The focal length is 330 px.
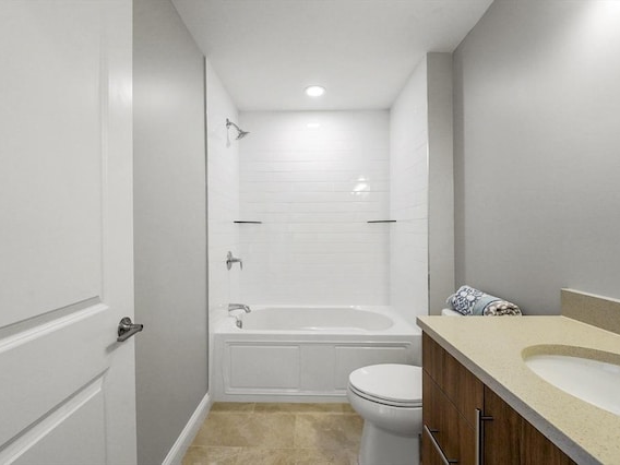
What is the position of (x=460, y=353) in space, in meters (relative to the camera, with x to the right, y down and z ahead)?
(0.41, 0.33, 0.92)

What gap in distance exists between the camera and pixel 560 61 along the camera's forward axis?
134cm

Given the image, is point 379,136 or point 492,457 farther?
point 379,136

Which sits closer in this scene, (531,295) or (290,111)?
(531,295)

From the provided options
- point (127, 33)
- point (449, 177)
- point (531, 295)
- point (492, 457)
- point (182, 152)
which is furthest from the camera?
point (449, 177)

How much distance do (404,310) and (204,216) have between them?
1.79m

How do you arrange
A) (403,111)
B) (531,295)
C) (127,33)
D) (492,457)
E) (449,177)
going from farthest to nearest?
(403,111), (449,177), (531,295), (127,33), (492,457)

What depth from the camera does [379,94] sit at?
2.96 meters

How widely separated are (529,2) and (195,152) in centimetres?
186

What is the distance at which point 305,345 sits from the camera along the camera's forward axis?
95.8 inches

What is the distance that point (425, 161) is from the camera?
231 cm

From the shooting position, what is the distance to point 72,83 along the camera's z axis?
0.77 metres

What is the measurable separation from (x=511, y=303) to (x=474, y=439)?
0.88 meters

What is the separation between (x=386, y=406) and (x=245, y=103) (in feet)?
9.00

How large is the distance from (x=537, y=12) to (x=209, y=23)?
1.65m

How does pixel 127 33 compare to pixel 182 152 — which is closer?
pixel 127 33

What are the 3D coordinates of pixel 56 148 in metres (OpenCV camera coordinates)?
(-0.56, -0.19, 0.72)

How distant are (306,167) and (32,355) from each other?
9.50 feet

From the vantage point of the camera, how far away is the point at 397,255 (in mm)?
3030

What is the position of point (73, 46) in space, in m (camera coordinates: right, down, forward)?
(-0.56, -0.44, 0.78)

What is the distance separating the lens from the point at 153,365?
1500mm

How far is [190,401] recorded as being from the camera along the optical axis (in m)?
1.99

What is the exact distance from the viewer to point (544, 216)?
56.3 inches
